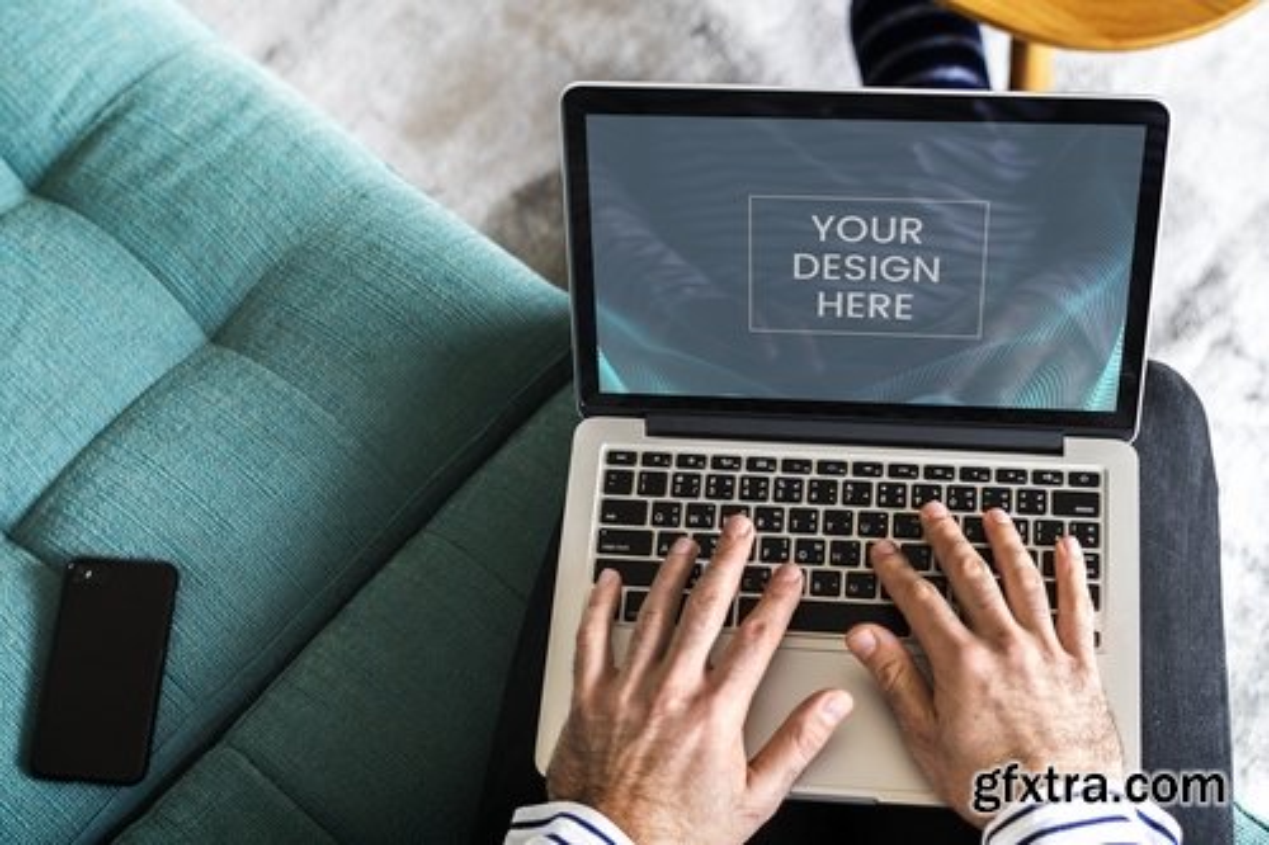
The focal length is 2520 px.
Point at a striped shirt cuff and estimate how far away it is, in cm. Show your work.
Location: (1082, 825)
Endpoints: (983, 831), (1178, 825)
Size in the image = √((1178 − 983)² + (831 − 825)²) = 195 px
Actual size ≈ 9.6 cm
Depth = focal length × actual size / size in the image = 2520 × 9.6 / 195 = 124.1 cm
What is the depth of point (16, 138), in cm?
160.3
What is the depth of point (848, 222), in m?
1.35
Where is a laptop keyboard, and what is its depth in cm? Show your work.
Location: (828, 524)
Endpoints: (600, 524), (1097, 518)
Size in the image = √((1097 − 600)² + (524 − 518)²) = 497 px
Actual size ≈ 27.4 cm
Depth = focal length × actual size / size in the image = 2520 × 27.4 / 497 = 138.9 cm
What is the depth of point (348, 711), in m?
1.44
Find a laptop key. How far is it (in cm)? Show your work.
Location: (836, 617)
Endpoints: (737, 612), (907, 620)
Size in the image = √((907 − 737)² + (620 − 612)²) = 170 px
Actual size ≈ 9.2 cm
Depth = focal length × actual size / size in the image = 2520 × 9.2 / 170 = 136.4 cm
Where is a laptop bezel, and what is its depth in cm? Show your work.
Location: (861, 110)
Endpoints: (567, 222), (1150, 257)
Size in the image = √((1150 − 567)² + (257 − 222)²) = 584 px
Actual size ≈ 30.5 cm
Depth = focal length × actual size / size in the image = 2520 × 30.5 / 584 = 131.6 cm
